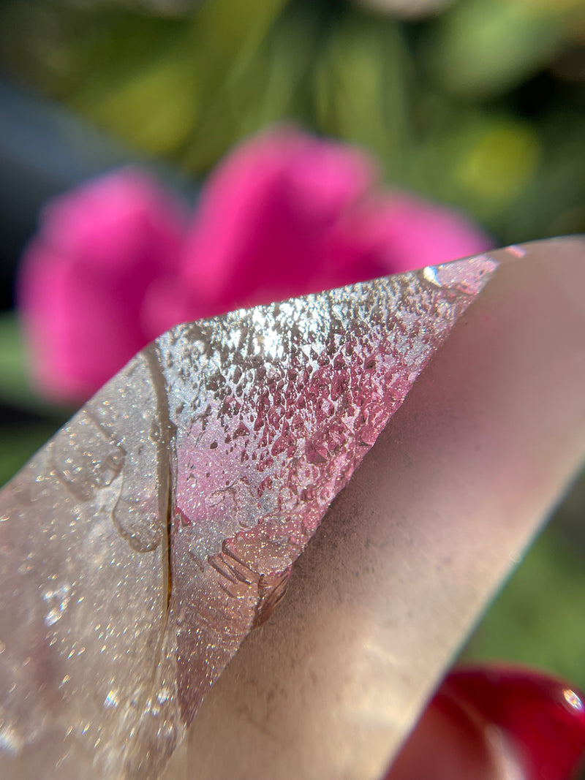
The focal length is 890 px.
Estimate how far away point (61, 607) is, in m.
0.07
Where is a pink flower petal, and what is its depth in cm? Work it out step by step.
Position in the image: (95, 279)
Edge pixels: (51, 396), (137, 172)
Span in the image = √((137 - 51)² + (396 - 172)²) = 240 px
Actual span ≈ 3.3 cm
Depth = focal length × actual span / span in the image = 890 × 3.3 / 240 = 12.2 cm
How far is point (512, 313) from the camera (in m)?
0.07
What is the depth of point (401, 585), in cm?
7.3
